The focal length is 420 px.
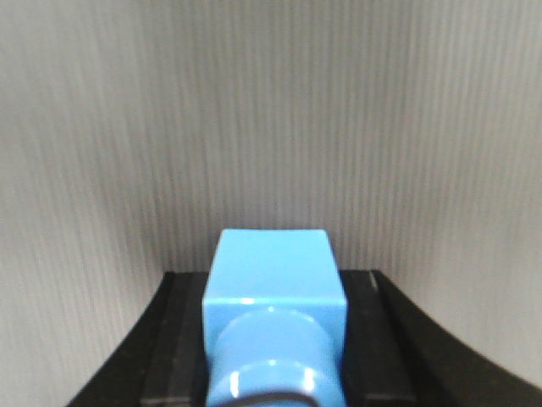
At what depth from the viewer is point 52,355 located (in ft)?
0.447

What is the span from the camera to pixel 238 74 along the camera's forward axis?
103mm

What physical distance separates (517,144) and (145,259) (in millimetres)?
106

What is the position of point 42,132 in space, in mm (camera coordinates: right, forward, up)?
(-58, 108, 15)

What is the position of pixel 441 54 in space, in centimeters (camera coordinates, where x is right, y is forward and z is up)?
(4.1, 10.1, 3.3)

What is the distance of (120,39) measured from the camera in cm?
9.9

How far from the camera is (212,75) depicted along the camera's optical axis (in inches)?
4.04

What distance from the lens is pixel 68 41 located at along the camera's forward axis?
0.326 feet

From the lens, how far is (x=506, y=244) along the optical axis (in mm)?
121

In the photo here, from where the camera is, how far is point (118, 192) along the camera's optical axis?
4.52 inches

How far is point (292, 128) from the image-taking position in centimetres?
10.8

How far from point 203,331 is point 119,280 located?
4.9 centimetres

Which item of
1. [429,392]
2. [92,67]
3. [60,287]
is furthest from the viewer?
[60,287]

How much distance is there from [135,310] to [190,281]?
3.4 cm

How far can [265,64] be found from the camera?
10.2 cm

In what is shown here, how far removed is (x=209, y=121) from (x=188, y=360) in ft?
0.186

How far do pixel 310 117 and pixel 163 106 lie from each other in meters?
0.037

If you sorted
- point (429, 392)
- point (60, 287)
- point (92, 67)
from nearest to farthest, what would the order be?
1. point (429, 392)
2. point (92, 67)
3. point (60, 287)

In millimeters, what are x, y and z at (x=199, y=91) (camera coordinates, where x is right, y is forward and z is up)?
(-17, 104, 25)

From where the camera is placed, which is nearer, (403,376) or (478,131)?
(403,376)

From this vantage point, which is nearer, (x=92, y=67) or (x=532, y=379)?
(x=92, y=67)

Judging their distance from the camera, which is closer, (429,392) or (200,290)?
(429,392)

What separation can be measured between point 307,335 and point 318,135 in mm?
51
